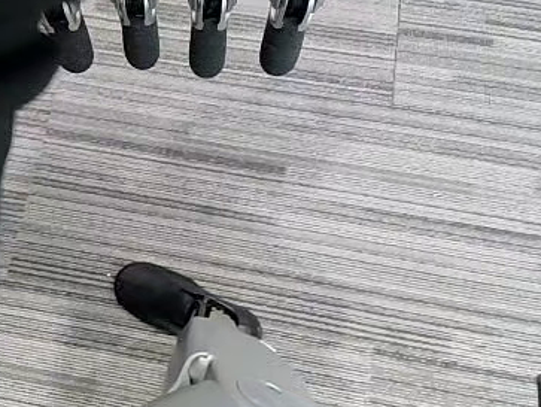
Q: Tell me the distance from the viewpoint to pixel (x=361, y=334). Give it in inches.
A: 24.0 in
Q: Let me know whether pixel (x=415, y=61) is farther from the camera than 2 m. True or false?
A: false
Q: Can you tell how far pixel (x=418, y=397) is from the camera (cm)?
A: 60.6 cm
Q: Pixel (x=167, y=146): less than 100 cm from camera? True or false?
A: true
